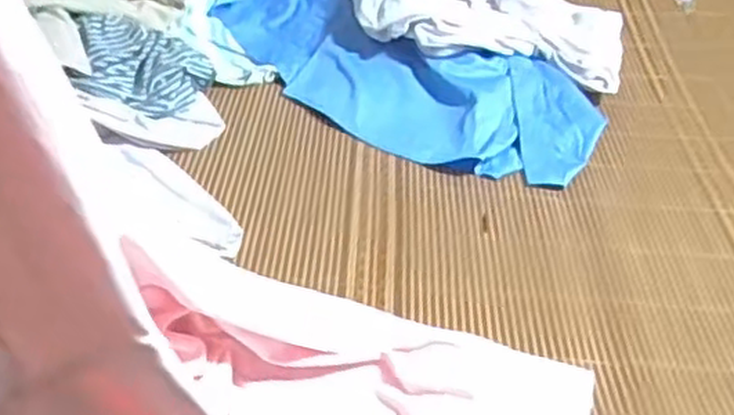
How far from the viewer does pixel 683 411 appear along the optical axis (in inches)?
23.47

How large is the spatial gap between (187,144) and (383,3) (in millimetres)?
301

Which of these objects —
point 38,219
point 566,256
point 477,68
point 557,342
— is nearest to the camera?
point 38,219

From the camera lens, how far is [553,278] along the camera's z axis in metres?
0.702

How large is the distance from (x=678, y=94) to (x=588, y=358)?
0.496 m

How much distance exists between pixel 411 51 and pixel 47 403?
25.50 inches

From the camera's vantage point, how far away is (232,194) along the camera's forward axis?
2.484ft

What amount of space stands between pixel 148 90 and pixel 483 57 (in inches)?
14.61

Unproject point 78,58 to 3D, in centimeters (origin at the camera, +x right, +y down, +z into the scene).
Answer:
(-29.2, -15.1, 83.0)

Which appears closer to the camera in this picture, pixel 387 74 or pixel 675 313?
pixel 675 313

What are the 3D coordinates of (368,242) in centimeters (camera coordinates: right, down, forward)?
(0.1, 3.1, 71.7)

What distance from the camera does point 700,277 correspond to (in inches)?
28.30

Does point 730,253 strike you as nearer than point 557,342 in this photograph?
No

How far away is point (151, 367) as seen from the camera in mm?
352

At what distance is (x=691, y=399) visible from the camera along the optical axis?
60.7 centimetres

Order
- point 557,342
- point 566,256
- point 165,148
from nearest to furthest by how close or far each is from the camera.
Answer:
1. point 557,342
2. point 566,256
3. point 165,148

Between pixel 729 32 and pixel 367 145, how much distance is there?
0.612m

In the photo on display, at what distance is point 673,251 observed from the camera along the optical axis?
0.746m

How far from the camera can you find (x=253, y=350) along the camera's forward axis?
22.33 inches

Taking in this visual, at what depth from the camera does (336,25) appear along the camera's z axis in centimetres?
100.4

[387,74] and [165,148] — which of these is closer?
[165,148]

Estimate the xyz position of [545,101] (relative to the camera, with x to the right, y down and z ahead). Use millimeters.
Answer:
(196, -116, 895)

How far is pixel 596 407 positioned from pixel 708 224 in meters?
0.289
